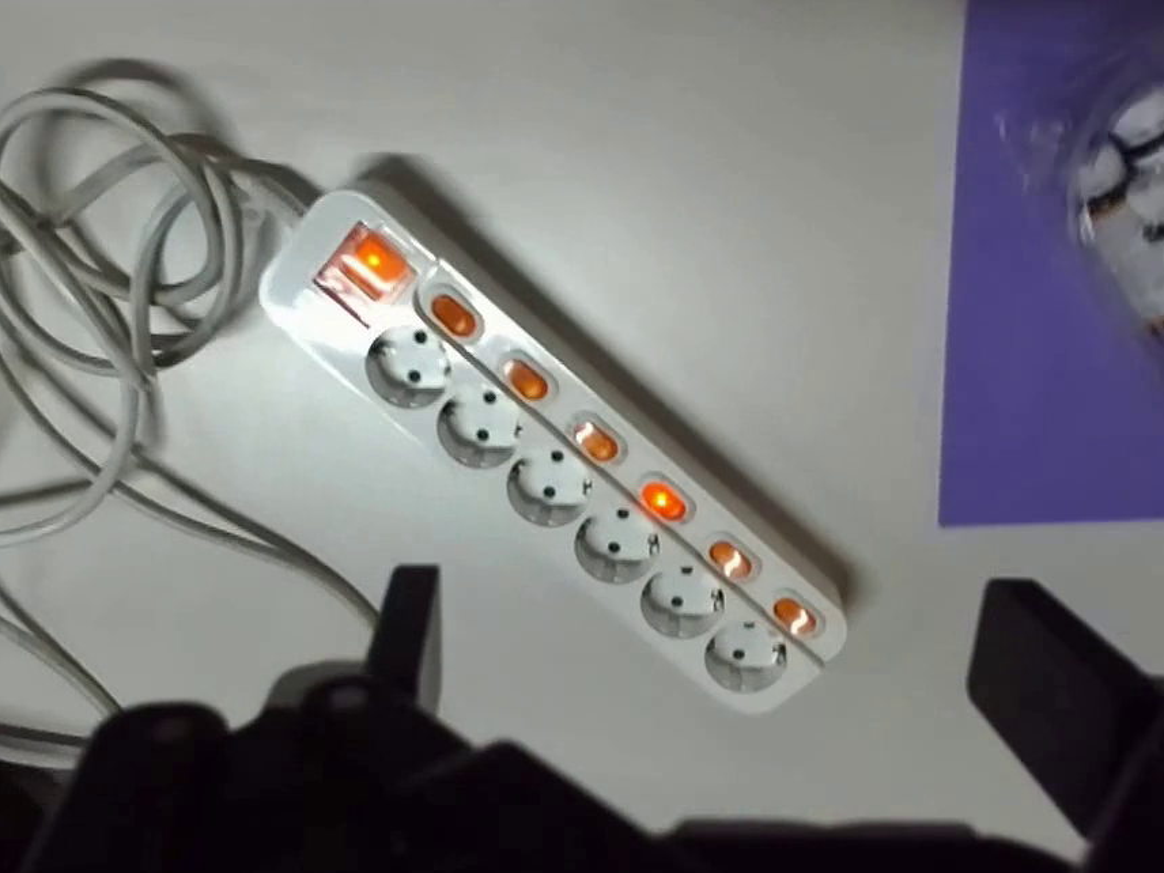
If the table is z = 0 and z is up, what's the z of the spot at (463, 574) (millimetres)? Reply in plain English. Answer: Its height is 0 millimetres.
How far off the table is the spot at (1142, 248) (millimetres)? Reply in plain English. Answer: It's 32 millimetres up.
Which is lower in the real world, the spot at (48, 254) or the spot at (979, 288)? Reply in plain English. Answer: The spot at (979, 288) is lower.
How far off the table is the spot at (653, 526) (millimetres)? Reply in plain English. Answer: Its height is 36 millimetres.
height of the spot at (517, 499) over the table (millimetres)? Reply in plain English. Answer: It's 30 millimetres up.
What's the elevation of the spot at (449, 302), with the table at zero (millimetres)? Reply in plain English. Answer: Its height is 38 millimetres.
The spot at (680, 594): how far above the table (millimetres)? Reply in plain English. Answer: It's 25 millimetres up.
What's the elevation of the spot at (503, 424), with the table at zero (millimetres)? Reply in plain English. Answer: It's 24 millimetres up.
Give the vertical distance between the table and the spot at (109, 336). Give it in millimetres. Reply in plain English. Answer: It's 24 millimetres up.
